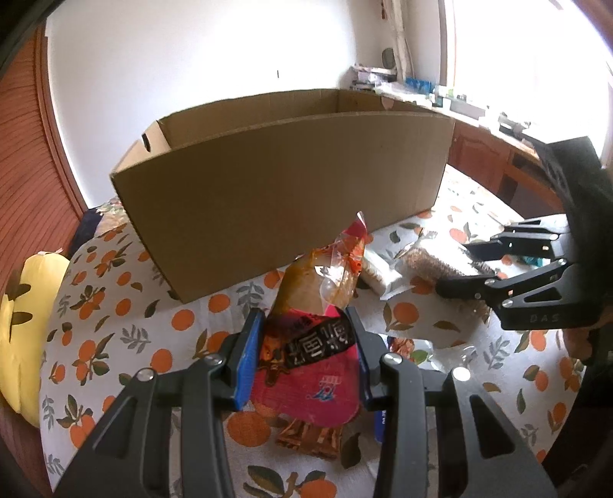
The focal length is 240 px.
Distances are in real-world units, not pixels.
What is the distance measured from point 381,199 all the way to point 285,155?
0.112m

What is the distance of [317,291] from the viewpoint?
10.7 centimetres

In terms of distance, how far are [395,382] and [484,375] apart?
0.425 ft

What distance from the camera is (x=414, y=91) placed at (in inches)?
53.81

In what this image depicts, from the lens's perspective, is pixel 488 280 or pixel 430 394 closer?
pixel 430 394

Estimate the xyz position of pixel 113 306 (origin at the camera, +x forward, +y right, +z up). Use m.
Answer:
(0.174, -0.191, -0.053)

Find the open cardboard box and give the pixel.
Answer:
(284,188)

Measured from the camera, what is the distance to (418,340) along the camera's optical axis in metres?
0.135

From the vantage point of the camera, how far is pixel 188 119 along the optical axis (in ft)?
0.874

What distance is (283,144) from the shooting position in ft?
0.427

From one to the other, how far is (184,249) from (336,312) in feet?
0.358

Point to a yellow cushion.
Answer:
(23,326)

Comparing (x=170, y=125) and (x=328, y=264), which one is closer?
(x=328, y=264)

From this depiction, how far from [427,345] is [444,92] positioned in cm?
196.9

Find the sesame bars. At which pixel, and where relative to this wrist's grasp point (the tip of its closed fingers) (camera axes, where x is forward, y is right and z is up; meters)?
(429, 264), offset (0.039, 0.100, 0.026)

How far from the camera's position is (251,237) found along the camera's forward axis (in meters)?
0.168

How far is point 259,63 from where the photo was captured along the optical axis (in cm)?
137.9

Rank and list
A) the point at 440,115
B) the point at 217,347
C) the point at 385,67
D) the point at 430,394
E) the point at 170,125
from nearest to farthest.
the point at 430,394 < the point at 217,347 < the point at 440,115 < the point at 170,125 < the point at 385,67

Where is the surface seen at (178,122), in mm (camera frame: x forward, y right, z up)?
(261, -180, 188)

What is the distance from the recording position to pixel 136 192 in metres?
0.104
